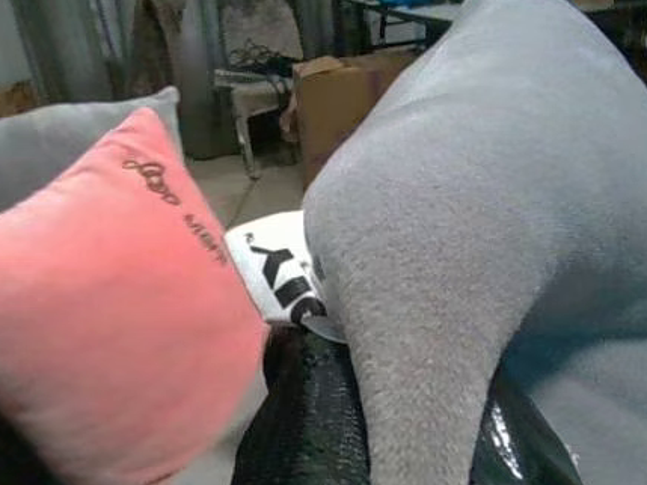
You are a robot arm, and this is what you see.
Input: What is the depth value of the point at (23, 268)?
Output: In this image, the depth of the point at (23, 268) is roughly 48.9 cm.
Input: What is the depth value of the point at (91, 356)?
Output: In this image, the depth of the point at (91, 356) is roughly 48.1 cm.
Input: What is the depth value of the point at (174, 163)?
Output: In this image, the depth of the point at (174, 163) is roughly 62.3 cm.
